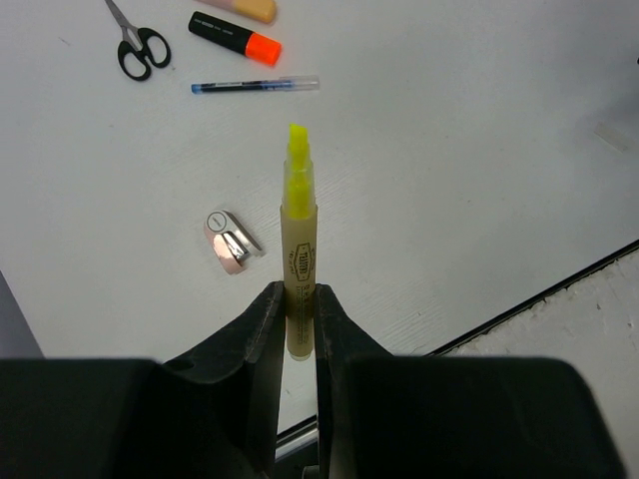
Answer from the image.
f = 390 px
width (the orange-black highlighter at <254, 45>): 2.6 cm.
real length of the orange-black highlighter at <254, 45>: 10.7 cm.
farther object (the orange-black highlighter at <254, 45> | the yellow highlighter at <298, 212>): The orange-black highlighter.
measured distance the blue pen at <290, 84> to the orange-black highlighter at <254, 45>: 5.5 cm.
